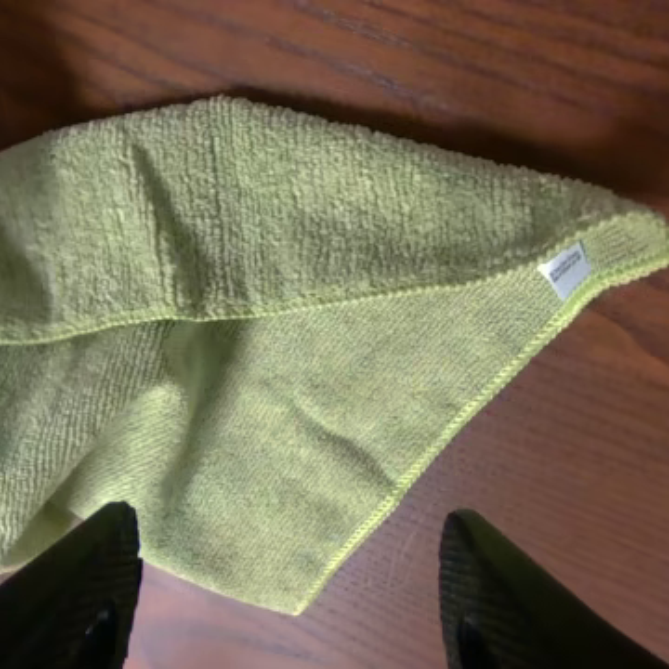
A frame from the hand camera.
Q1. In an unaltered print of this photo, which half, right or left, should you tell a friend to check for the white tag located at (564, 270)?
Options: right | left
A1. right

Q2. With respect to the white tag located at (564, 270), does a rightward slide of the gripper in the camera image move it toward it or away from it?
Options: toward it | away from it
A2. toward it

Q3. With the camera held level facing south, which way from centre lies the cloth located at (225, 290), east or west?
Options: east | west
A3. east

